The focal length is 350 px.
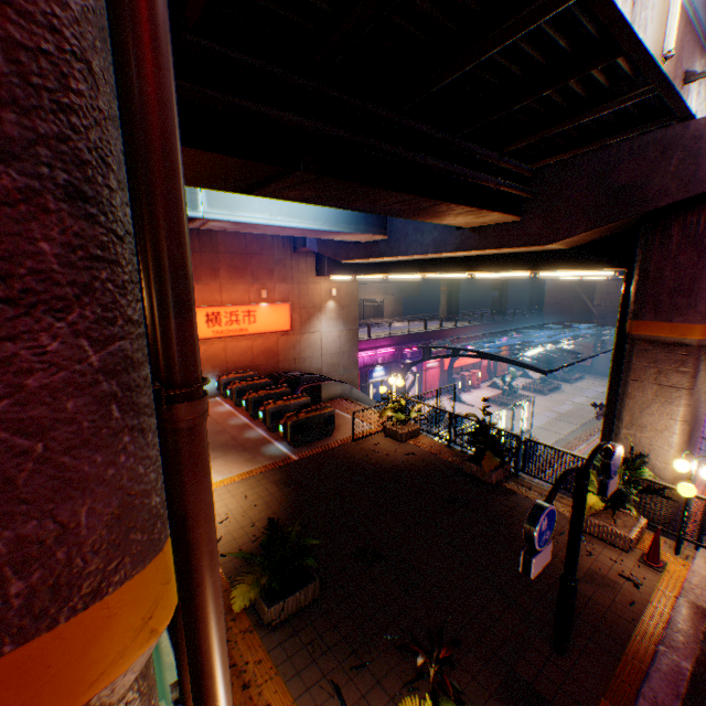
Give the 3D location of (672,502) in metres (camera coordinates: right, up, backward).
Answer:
(7.39, -3.46, -8.16)

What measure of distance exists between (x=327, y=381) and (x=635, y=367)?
40.7 ft

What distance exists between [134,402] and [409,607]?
7.23 m

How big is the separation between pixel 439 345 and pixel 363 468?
1858 cm

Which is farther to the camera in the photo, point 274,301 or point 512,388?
point 512,388

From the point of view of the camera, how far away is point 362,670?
5.47 metres

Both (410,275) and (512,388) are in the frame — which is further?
(512,388)

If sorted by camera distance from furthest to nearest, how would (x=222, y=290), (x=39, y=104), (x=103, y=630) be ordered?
1. (x=222, y=290)
2. (x=103, y=630)
3. (x=39, y=104)

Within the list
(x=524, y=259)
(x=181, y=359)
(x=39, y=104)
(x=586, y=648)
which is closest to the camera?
(x=39, y=104)

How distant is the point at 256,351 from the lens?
19.7m

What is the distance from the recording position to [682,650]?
224 inches

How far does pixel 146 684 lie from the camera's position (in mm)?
1396

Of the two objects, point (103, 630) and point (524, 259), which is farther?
point (524, 259)

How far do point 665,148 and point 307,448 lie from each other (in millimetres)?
12547

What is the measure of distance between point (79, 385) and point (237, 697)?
6.44 meters

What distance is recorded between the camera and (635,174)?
7.96 m

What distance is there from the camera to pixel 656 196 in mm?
7727

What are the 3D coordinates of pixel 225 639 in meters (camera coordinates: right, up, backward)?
(-0.72, -1.61, -1.98)

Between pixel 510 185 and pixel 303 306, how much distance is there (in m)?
14.1

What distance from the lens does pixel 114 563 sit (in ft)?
3.76

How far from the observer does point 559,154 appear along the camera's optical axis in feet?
29.1

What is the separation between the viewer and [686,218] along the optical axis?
780cm

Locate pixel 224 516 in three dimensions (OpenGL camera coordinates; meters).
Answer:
(-3.30, -4.21, -9.06)
